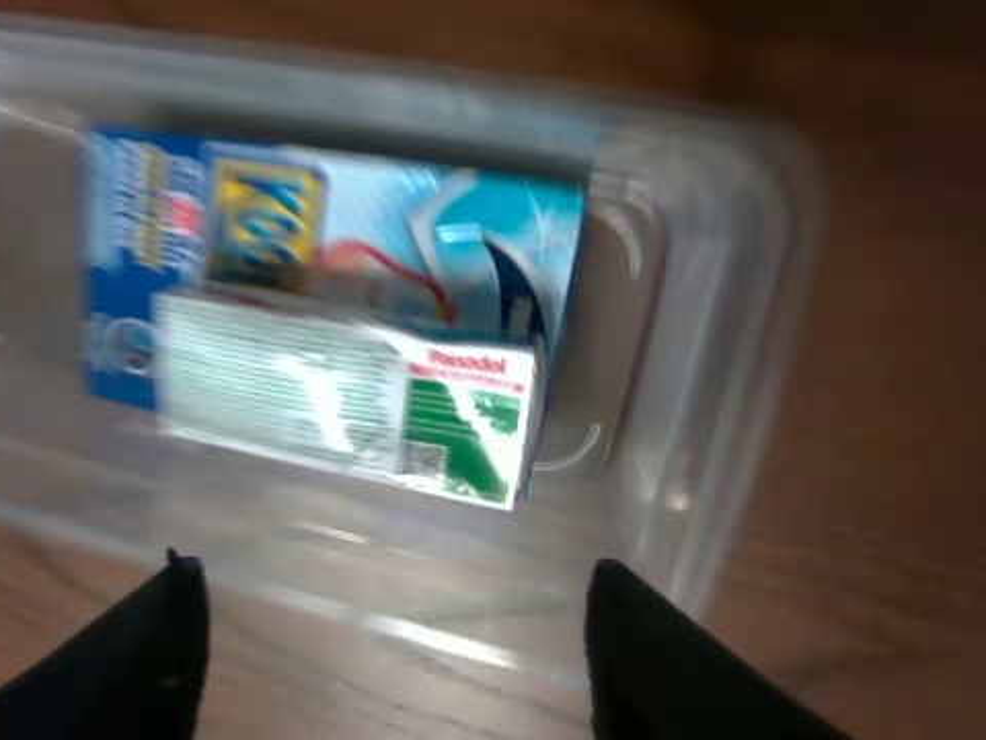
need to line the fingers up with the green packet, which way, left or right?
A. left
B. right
A
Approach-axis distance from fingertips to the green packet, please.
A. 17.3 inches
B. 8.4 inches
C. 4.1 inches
C
